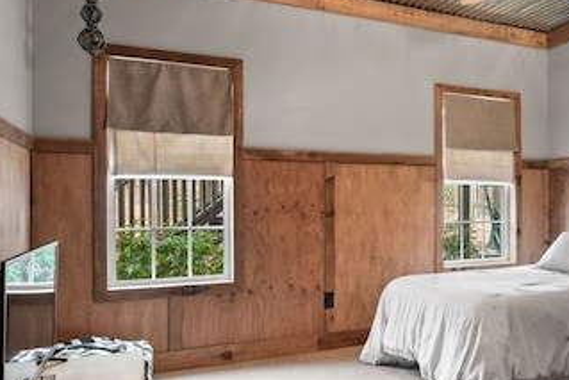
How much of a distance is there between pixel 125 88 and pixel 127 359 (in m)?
2.19

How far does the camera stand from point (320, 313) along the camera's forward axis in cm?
443

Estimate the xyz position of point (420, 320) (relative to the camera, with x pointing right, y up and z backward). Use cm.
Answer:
(94, -89, -345)

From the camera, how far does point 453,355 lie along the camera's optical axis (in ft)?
9.70

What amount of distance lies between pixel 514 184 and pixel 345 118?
6.58 ft

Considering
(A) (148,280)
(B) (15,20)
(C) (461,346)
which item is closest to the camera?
(C) (461,346)

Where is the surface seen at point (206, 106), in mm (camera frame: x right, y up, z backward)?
(-578, 657, -4212)

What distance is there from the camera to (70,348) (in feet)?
11.2

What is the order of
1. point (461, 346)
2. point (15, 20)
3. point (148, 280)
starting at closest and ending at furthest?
point (461, 346) → point (15, 20) → point (148, 280)

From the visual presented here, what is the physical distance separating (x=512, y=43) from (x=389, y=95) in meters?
1.62

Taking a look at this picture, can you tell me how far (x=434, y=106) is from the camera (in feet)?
15.9

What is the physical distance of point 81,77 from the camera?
399 centimetres

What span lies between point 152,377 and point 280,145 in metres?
1.98

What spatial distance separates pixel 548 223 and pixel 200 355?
3.67 m

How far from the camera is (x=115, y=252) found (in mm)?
4095

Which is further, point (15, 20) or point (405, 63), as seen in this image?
point (405, 63)

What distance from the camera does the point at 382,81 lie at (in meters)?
4.69

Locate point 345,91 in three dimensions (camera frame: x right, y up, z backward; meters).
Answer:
(0.56, 0.87, -4.58)

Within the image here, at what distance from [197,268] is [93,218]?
0.84 meters

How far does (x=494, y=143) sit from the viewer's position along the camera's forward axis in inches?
197

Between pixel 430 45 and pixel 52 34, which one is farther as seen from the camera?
pixel 430 45

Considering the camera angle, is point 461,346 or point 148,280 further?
point 148,280

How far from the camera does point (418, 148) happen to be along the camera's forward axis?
4769 mm
